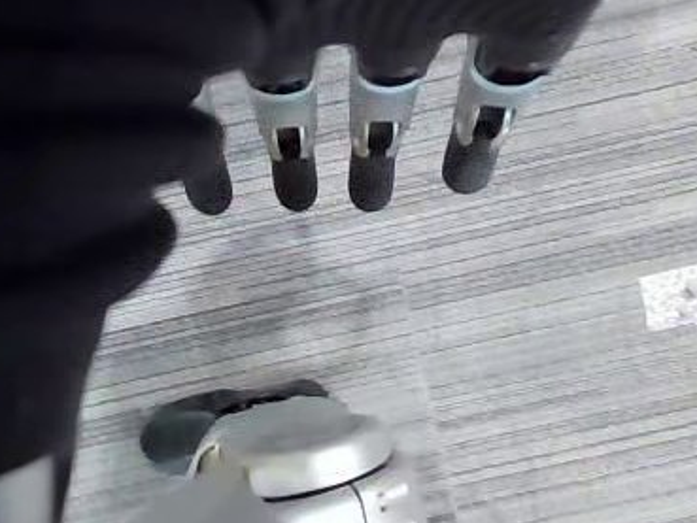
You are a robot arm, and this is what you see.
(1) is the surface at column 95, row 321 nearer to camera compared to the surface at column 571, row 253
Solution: Yep.
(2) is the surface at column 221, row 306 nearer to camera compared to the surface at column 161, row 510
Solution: Nope.
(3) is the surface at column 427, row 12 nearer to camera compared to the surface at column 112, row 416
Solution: Yep.
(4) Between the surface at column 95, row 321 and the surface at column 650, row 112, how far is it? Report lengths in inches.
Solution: Approximately 26.0 in.
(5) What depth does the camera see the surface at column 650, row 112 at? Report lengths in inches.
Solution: Approximately 24.5 in.
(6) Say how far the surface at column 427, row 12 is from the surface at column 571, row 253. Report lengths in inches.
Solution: Approximately 22.3 in.
